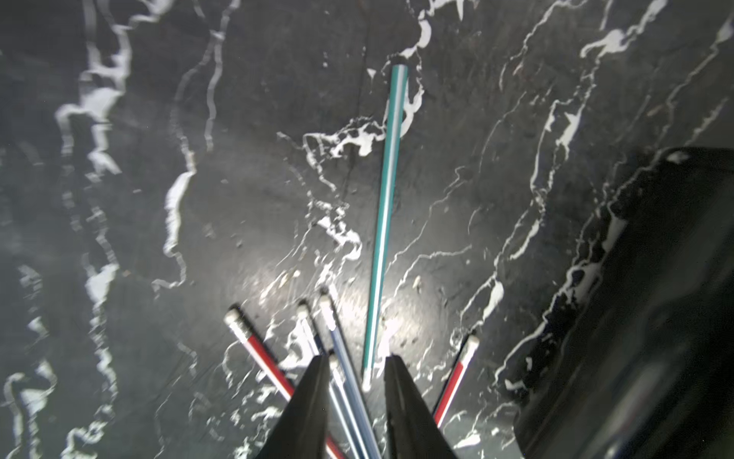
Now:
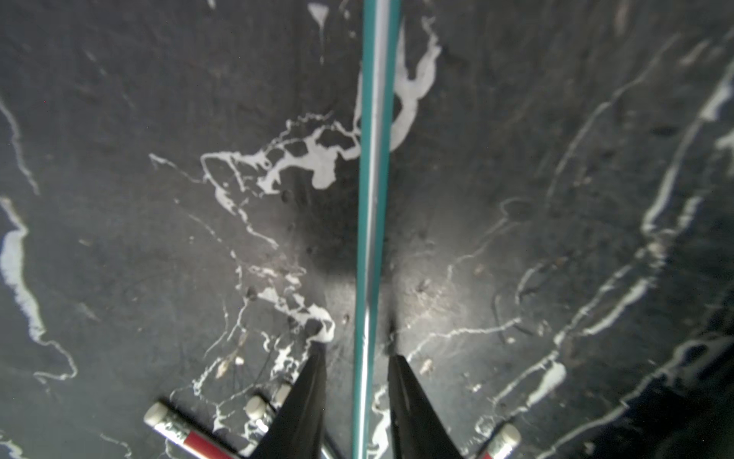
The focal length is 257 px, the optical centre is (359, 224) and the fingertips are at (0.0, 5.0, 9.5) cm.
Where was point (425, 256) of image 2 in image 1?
[416, 199]
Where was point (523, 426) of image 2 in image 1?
[482, 339]
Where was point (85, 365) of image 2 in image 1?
[192, 274]
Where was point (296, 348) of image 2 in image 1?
[335, 264]
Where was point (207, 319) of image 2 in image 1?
[283, 240]
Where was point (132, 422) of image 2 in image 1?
[207, 330]
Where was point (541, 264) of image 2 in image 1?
[480, 207]
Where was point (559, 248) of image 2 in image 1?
[488, 198]
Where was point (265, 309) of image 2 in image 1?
[321, 232]
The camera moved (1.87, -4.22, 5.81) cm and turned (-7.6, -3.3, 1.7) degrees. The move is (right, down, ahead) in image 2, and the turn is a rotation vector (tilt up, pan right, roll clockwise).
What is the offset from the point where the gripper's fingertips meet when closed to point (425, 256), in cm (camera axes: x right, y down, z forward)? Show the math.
Same point in image 1: (416, 199)
Lens distortion: small
Corrected for the turn = (416, 199) rotated by (7.6, 3.3, -1.7) degrees = (432, 161)
Disparity in y = 161 − 256 = -95 px
Pixels from centre = 161 − 224 = -63 px
Depth = (focal length × move down − pixels from centre × move ahead) ÷ disparity = (257 × (-4.22) − (-63) × 5.81) ÷ (-95) = (-1084.54 − (-366.03)) ÷ (-95) = -718.51 ÷ (-95) = 7.6 cm
Right of the camera = (x − centre x) × depth ÷ focal length = (425 − 359) × 7.6 ÷ 257 = 2.0 cm
Down from the camera = (y − centre y) × depth ÷ focal length = (256 − 224) × 7.6 ÷ 257 = 0.9 cm
Offset = (right, down, depth) − fingertips = (2.0, 0.9, 7.6) − (0.0, 5.0, 9.5) = (2.0, -4.1, -1.9) cm
Between the fingers? no
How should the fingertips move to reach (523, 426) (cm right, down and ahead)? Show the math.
Same point in image 1: (482, 339)
Lens distortion: small
Corrected for the turn = (482, 339) rotated by (7.6, 3.3, -1.7) degrees = (497, 299)
Disparity in y = 299 − 426 = -127 px
Pixels from centre = 299 − 224 = 75 px
Depth = (focal length × move down − pixels from centre × move ahead) ÷ disparity = (257 × (-4.22) − 75 × 5.81) ÷ (-127) = (-1084.54 − 435.75) ÷ (-127) = -1520.29 ÷ (-127) = 12.0 cm
Right of the camera ≈ 7.7 cm
Down from the camera ≈ 8.8 cm
Offset = (right, down, depth) − fingertips = (7.7, 8.8, 12.0) − (0.0, 5.0, 9.5) = (7.7, 3.8, 2.5) cm
Between the fingers? no
